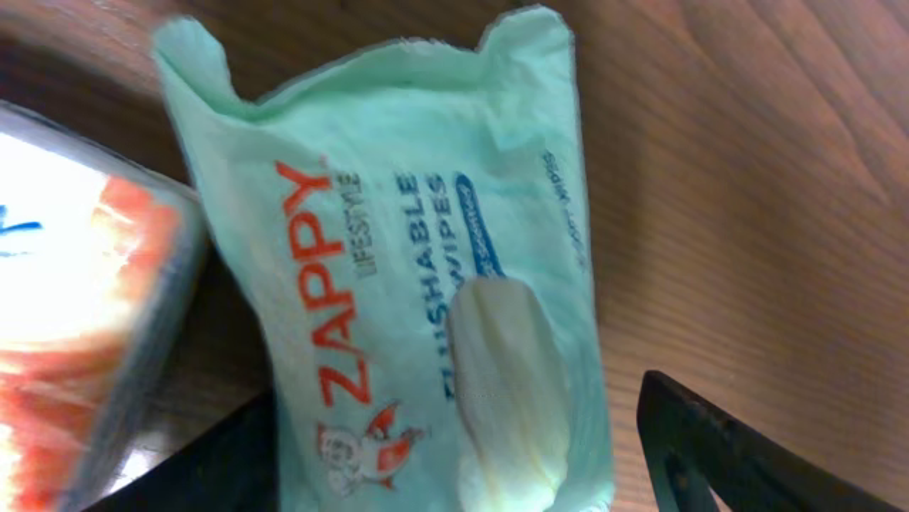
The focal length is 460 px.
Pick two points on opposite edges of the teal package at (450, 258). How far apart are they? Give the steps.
Physical span ≈ 5.4 cm
Endpoints: (238, 279), (589, 245)
Apparent span = √((589 - 238)² + (279 - 245)²) = 353 px
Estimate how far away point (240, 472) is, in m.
0.072
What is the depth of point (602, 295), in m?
0.122
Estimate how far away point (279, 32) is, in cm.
8.4
